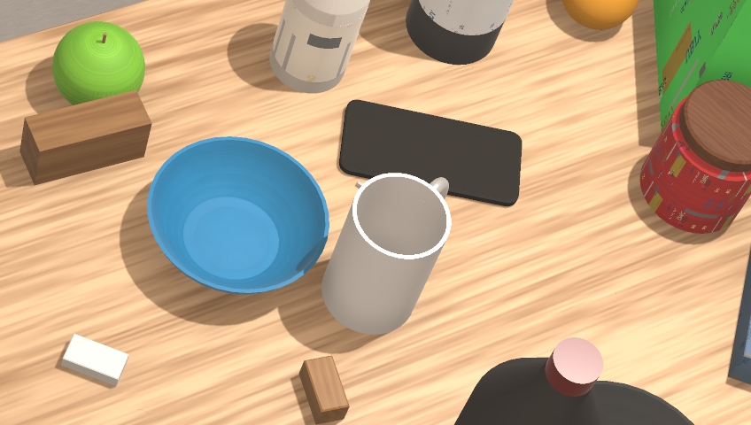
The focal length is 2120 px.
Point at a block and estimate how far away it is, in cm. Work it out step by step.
Location: (323, 390)
Opposite edges: (306, 395), (341, 384)
Size in pixels = √((341 - 306)² + (395 - 384)²) = 37 px
True size ≈ 2.6 cm
Distance = focal length × true size / size in pixels = 2120 × 2.6 / 37 = 149.0 cm
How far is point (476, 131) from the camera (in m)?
1.666
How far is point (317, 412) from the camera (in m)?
1.495
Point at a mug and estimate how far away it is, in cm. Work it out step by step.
Location: (377, 274)
Opposite edges: (341, 231), (432, 267)
Size in pixels = √((432 - 341)² + (267 - 231)²) = 98 px
True size ≈ 7.0 cm
Distance = focal length × true size / size in pixels = 2120 × 7.0 / 98 = 151.4 cm
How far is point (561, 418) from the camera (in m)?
1.227
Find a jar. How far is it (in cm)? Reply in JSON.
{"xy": [702, 159], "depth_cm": 159.9}
